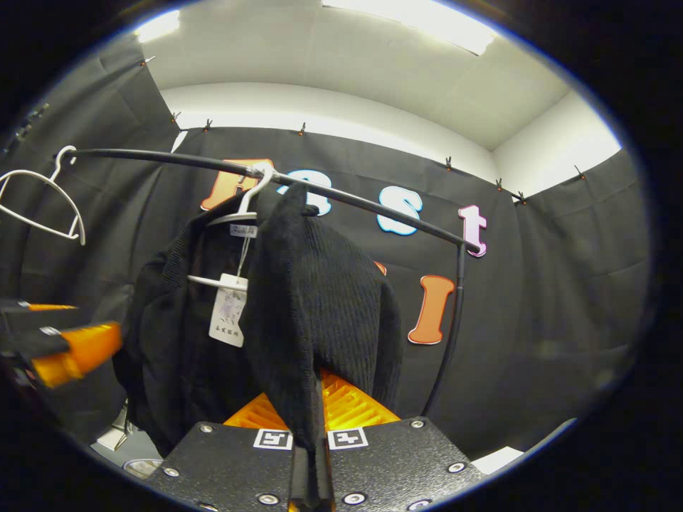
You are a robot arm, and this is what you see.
Straight-line distance, point x=155, y=157 to point x=189, y=119? Report lengths in m. Number only.
=> 1.301
Point x=155, y=157 or point x=477, y=354, farther from camera?
=> point x=477, y=354
Determine whether point x=449, y=163 is located at a distance greater than 1.8 m from the camera.
=> no
For this image, determine the depth of point x=257, y=129. Report lengths in m. Number only.
=> 0.995
Estimate how far from the lens point x=473, y=365 is. Report lengths in m. Number only.
=> 0.764
What distance is there between point x=257, y=129 and point x=477, y=354? Report lengths in m. Number only.
=> 1.655
Of point x=152, y=165 and point x=189, y=119, which lies nearer to the camera?
=> point x=152, y=165
